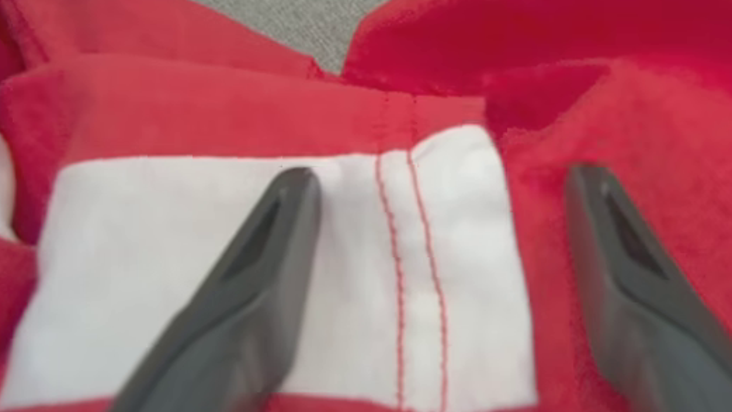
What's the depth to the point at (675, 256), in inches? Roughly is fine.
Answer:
4 inches
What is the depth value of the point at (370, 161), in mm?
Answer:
106 millimeters
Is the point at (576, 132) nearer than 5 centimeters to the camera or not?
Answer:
nope
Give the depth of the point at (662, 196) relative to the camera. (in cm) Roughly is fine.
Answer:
9 centimeters
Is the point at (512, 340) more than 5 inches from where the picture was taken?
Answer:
nope
